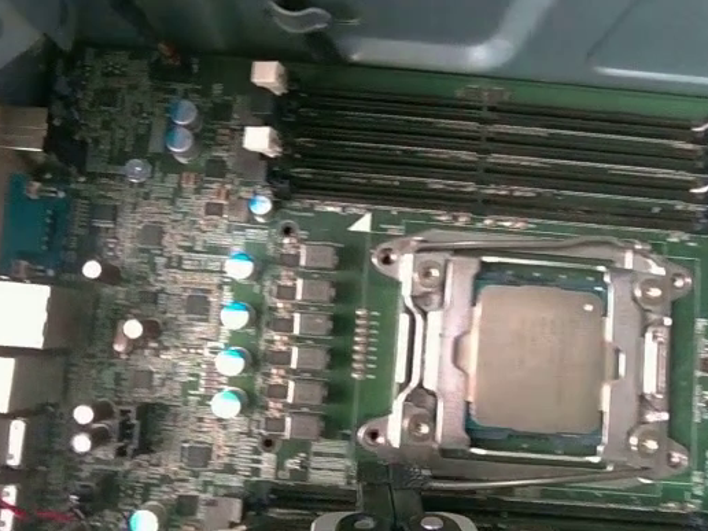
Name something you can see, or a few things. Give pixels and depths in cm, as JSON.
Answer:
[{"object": "cpu", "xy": [537, 358], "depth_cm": 16.4}, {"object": "motherboard", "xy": [162, 353], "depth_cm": 17.0}, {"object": "capacitors", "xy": [235, 310], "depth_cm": 16.3}]

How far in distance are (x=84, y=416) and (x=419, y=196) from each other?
12.1cm

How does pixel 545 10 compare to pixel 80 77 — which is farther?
pixel 80 77

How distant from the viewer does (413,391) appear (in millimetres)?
167

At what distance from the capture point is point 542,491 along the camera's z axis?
6.54 inches

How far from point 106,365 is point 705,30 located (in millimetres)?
202

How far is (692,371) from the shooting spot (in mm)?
173

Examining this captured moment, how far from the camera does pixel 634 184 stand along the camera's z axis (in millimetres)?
177

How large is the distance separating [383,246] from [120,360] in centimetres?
9.1

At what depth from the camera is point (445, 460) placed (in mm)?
166

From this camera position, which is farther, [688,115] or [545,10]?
[688,115]

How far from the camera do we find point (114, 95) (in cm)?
18.0

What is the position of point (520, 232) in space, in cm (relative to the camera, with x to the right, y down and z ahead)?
(5.4, -1.1, 17.6)

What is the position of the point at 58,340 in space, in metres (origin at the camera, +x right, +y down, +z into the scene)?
(-0.083, 0.021, 0.151)

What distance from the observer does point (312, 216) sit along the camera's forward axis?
17.6 centimetres

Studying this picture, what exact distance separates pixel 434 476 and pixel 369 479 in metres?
0.025

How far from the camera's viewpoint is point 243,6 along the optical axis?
0.157 meters

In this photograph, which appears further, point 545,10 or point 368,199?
point 368,199
